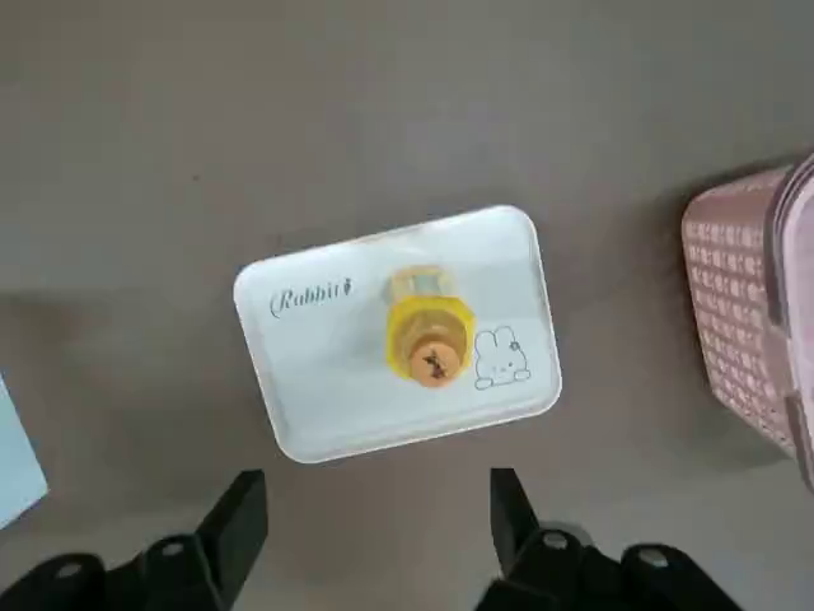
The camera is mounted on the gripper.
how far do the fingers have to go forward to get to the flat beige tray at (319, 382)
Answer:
35.4 cm
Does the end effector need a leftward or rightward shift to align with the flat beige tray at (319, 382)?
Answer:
left
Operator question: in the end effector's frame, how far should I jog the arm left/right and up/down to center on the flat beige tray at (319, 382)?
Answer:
8.6 cm to the left; 6.5 cm down
